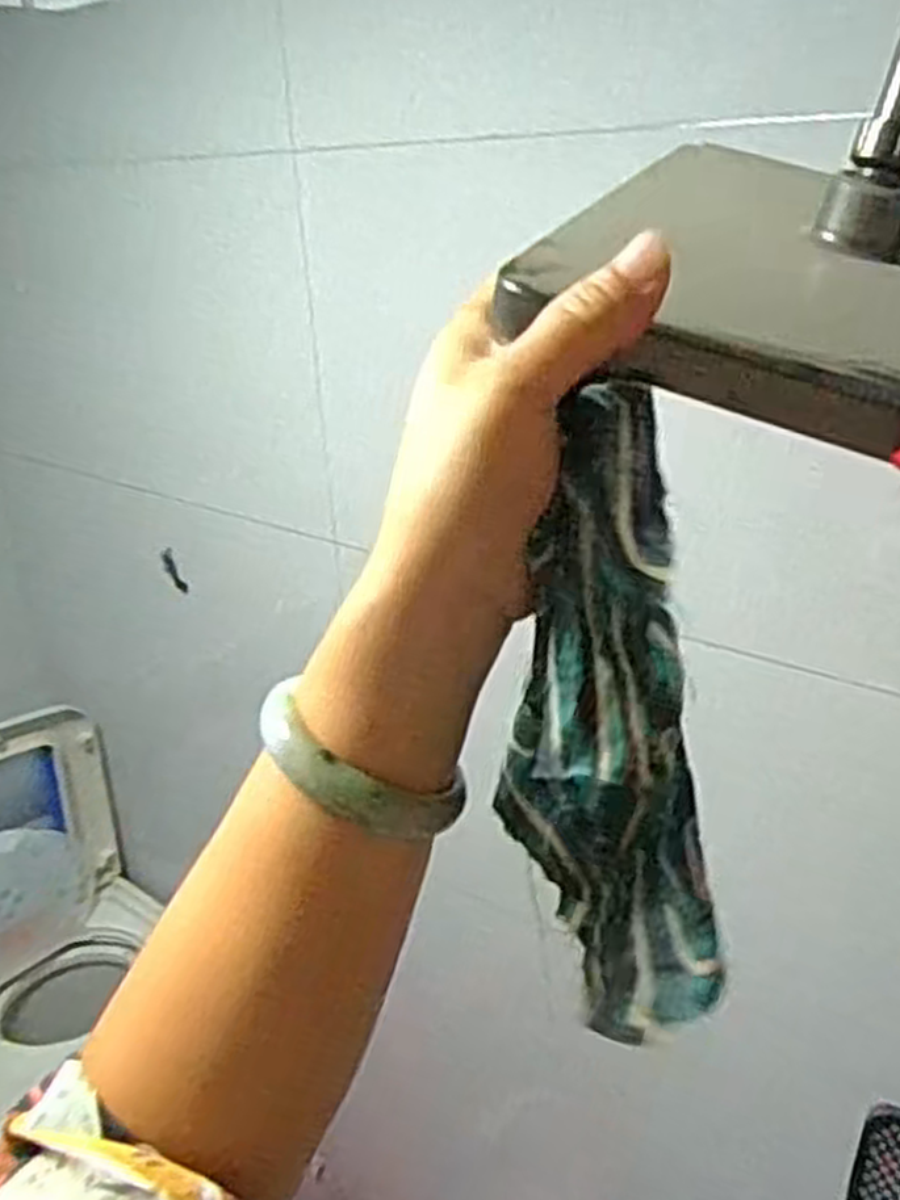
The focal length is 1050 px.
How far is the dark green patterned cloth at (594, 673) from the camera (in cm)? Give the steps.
Edges: (561, 405), (641, 1045)
True size ≈ 19.5 cm
Apparent size = √((641 - 561)² + (1045 - 405)²) = 645 px
Depth = focal length × true size / apparent size = 1050 × 19.5 / 645 = 31.7 cm
